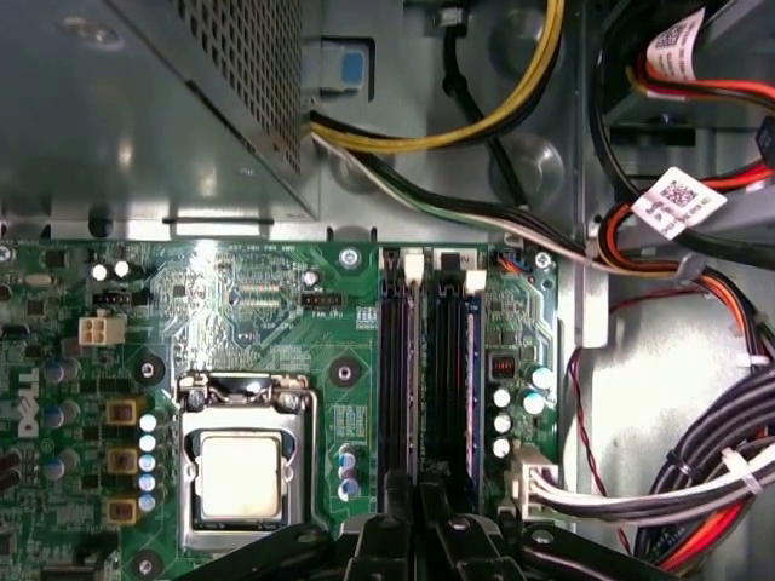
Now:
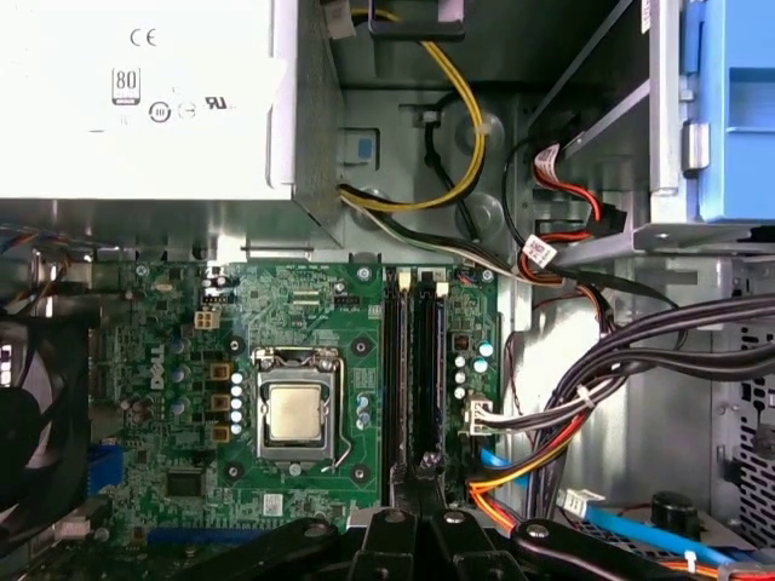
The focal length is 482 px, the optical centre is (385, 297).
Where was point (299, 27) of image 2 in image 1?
out of view
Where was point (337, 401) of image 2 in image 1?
[307, 458]
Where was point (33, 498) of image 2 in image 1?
out of view
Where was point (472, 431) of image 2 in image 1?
[525, 513]
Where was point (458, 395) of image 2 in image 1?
[499, 450]
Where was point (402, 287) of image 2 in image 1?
[410, 279]
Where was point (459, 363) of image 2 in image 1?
[500, 400]
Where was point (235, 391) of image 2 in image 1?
[146, 443]
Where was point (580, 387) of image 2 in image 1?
[729, 454]
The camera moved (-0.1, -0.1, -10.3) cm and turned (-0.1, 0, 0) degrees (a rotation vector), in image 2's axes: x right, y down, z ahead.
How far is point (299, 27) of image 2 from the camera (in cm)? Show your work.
In image 1: out of view, so can't triangulate
Depth by eye ≈ 14.7 cm
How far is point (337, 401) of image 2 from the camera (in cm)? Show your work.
In image 1: (307, 458)
Lens distortion: small
Corrected for the turn = (307, 458) rotated by (0.1, 0, 0) degrees = (307, 457)
Parallax in y = 457 − 401 = 56 px
Pixels from centre = 457 − 297 = 160 px
Depth = (focal length × move down − pixels from centre × move ahead) ÷ parallax = (482 × (-0.1) − 160 × (-10.3)) ÷ 56 = (-48.2 − (-1648)) ÷ 56 = 1599.8 ÷ 56 = 28.6 cm
